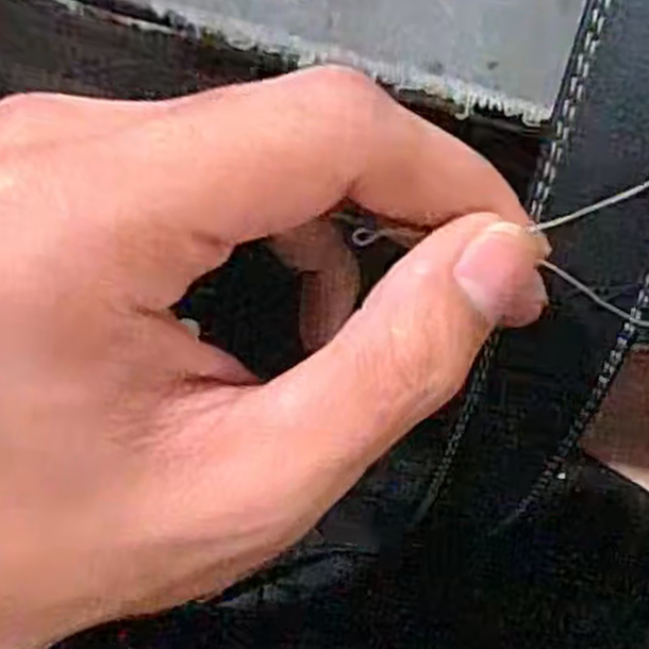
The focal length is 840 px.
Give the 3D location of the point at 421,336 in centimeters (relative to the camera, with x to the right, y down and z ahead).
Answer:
(1.6, 0.2, 13.7)

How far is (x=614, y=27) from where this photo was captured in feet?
0.531

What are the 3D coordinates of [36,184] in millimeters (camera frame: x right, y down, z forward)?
(-36, -17, 123)

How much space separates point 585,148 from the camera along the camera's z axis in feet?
0.550

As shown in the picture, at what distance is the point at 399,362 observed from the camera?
13.7 cm

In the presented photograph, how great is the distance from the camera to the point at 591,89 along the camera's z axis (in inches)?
6.50

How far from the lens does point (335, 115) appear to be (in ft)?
0.430

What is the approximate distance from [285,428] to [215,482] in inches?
0.57

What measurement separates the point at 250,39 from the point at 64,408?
3.44 inches

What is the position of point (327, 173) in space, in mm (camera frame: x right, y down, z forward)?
(1, -21, 132)

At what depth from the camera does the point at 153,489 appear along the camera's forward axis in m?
0.141

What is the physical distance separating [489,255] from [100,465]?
7.1 centimetres

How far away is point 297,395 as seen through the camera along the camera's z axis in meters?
0.142

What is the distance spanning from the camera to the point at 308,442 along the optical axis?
0.140 m

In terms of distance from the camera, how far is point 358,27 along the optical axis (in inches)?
7.06

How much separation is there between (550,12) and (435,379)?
81mm
